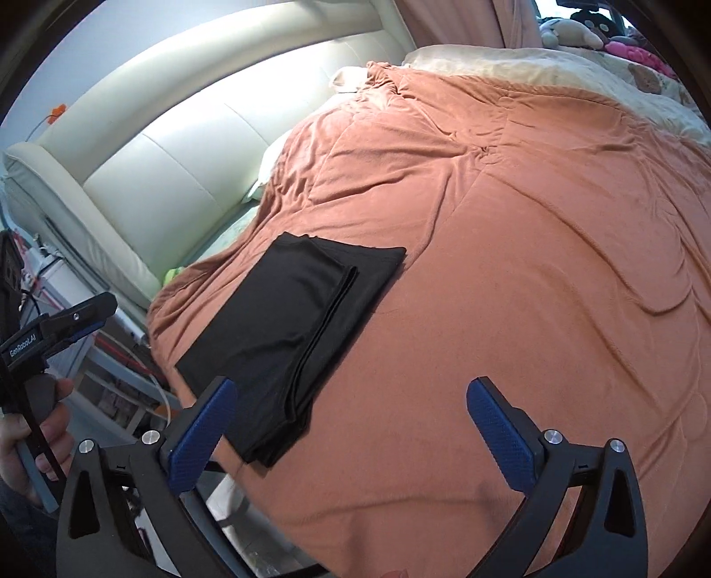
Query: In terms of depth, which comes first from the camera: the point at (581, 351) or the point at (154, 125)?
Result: The point at (581, 351), it seems.
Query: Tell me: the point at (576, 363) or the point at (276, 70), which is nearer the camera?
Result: Going with the point at (576, 363).
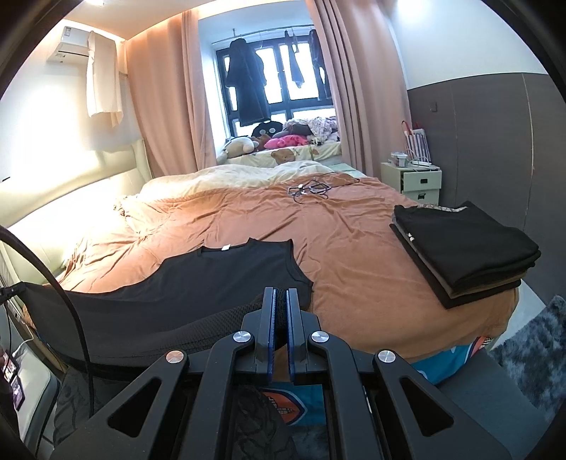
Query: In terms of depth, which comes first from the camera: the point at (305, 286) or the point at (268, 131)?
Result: The point at (305, 286), it seems.
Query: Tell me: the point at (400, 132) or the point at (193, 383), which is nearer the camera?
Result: Going with the point at (193, 383).
